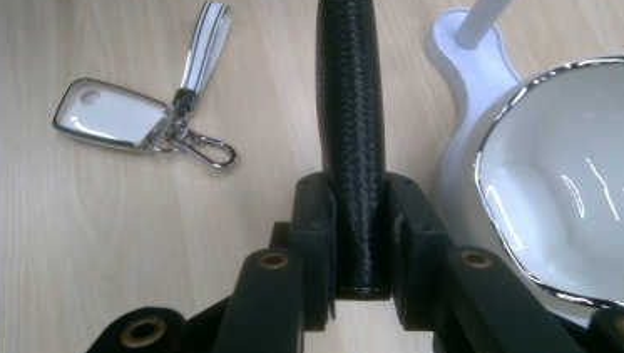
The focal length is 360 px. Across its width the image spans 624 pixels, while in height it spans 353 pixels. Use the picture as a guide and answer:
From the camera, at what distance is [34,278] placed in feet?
0.717

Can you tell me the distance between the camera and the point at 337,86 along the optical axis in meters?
0.115

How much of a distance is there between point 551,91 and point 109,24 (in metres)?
0.300

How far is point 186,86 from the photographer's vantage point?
255 millimetres

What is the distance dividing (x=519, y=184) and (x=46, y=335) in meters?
0.310

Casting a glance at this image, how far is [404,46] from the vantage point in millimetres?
293

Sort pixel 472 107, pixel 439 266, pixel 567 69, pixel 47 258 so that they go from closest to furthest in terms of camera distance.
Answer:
pixel 439 266 < pixel 567 69 < pixel 47 258 < pixel 472 107

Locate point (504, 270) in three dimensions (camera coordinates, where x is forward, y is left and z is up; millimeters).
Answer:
(68, -37, -18)

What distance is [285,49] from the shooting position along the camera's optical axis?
282 millimetres

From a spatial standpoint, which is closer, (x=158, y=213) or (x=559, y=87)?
(x=559, y=87)

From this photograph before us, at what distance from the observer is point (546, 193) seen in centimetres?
24.2

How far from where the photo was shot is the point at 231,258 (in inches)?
9.07

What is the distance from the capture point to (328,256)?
0.080 metres

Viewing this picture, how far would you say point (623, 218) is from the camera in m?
0.208

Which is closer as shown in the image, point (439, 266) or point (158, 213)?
point (439, 266)

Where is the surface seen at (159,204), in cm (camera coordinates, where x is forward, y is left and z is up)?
(23.7, 9.9, -1.8)

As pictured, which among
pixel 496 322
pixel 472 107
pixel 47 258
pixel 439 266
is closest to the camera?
pixel 496 322

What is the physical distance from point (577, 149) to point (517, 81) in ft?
0.251

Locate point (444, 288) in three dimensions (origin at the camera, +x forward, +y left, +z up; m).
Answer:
(0.073, -0.027, -0.023)

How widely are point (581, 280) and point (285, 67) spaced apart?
0.789 ft

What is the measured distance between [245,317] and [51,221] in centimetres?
22.9

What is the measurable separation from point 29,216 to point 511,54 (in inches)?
14.69

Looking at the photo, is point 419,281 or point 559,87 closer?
point 419,281
